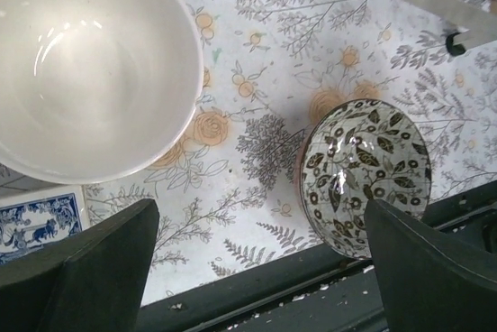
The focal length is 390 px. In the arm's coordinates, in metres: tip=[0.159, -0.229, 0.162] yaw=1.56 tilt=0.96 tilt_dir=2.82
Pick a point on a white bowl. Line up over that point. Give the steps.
White bowl: pixel (67, 61)
Spot straight below the gripper: (185, 184)
Gap right in the picture ≈ -0.078 m
Gap up in the picture ≈ 0.074 m
Picture right, in the arm's axes = (cos(yaw), sin(yaw)) = (cos(1.56), sin(1.56)) = (0.011, 1.000)
Picture up, in the arm's axes = (-sin(yaw), cos(yaw)) = (-1.000, 0.011)
Move = gap right × picture right + gap up × picture up = -0.078 × (0.011, 1.000) + 0.074 × (-1.000, 0.011) = (-0.075, -0.077) m
Target = tip + move = (0.159, -0.229) + (-0.075, -0.077) = (0.084, -0.306) m
Distance to move = √((-0.075)² + (-0.077)²) = 0.107 m
Lined up already (within 0.02 m)? 0.107 ≥ 0.02, so no
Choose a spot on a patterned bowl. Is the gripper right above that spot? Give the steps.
Patterned bowl: pixel (364, 158)
Spot straight below the gripper: (185, 184)
Gap right in the picture ≈ 0.150 m
Gap up in the picture ≈ 0.020 m
Picture right, in the arm's axes = (cos(yaw), sin(yaw)) = (cos(1.56), sin(1.56)) = (0.011, 1.000)
Picture up, in the arm's axes = (-sin(yaw), cos(yaw)) = (-1.000, 0.011)
Move = gap right × picture right + gap up × picture up = 0.150 × (0.011, 1.000) + 0.020 × (-1.000, 0.011) = (-0.018, 0.150) m
Target = tip + move = (0.159, -0.229) + (-0.018, 0.150) = (0.141, -0.079) m
Distance to move = √((-0.018)² + 0.150²) = 0.151 m
Lined up (within 0.02 m)? 0.151 ≥ 0.02, so no
